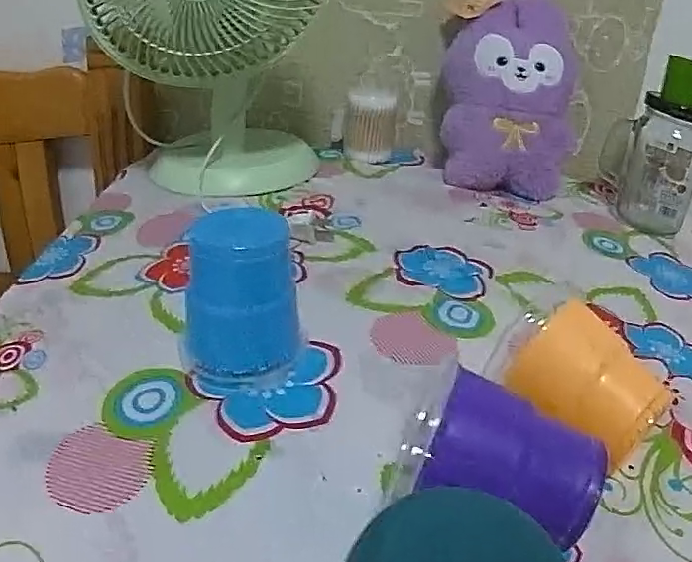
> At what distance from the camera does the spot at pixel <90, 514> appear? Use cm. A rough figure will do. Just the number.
24
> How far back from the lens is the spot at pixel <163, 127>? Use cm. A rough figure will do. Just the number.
71
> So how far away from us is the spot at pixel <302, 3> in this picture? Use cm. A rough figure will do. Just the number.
47
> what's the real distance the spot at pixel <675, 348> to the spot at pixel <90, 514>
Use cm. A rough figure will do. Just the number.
38
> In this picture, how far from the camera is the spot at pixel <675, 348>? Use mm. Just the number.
386
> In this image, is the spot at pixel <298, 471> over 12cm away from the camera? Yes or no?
yes
